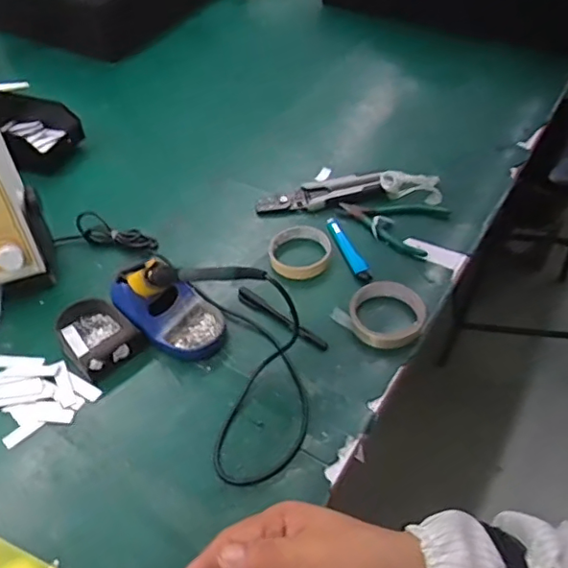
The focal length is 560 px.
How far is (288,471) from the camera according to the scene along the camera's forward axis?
0.551 meters

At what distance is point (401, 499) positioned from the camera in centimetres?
182.6

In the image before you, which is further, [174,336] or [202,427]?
[174,336]

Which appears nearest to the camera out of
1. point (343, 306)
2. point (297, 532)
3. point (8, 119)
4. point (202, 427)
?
point (297, 532)

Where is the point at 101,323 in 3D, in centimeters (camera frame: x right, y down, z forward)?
(-22.1, 4.8, 68.1)

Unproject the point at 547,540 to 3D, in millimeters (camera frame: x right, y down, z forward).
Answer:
(183, 178, 391)

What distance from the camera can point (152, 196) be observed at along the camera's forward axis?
2.694ft

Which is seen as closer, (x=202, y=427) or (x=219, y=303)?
(x=202, y=427)

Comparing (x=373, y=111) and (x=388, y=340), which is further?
(x=373, y=111)

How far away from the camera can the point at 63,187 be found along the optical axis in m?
0.896

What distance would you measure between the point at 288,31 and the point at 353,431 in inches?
41.14

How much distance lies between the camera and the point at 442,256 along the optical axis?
737mm

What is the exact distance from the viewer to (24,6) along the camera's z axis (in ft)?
3.687

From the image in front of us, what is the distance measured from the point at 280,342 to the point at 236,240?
0.631 feet

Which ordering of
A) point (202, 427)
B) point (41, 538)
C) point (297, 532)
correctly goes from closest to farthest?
point (297, 532) < point (41, 538) < point (202, 427)

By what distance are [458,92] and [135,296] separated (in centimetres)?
71.6

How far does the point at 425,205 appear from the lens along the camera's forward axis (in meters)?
0.794

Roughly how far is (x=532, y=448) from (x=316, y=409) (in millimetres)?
1235

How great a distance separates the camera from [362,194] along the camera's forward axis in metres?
0.804

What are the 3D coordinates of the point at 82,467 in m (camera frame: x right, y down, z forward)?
(-0.202, 0.185, 0.567)

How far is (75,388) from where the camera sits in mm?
627

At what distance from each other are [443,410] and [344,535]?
4.368 feet

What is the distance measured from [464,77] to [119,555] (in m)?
0.905
